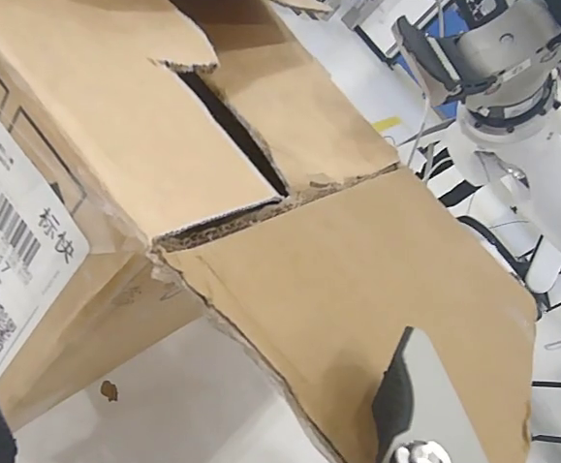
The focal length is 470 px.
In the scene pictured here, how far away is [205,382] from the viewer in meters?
0.320

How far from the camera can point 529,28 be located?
0.363 meters

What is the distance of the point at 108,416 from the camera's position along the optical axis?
9.80 inches

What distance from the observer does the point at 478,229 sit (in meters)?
2.905

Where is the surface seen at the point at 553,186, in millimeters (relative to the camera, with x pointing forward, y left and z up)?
(486, -247, 38)

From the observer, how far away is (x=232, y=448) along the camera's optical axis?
0.297 metres

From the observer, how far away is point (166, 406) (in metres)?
0.283

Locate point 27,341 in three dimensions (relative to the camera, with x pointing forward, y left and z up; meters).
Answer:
(0.151, 0.091, -0.039)

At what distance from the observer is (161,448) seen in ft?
0.852

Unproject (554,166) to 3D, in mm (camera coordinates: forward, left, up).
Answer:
(475, -241, 56)

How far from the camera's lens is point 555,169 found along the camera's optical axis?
18.77 inches

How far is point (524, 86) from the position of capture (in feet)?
1.286
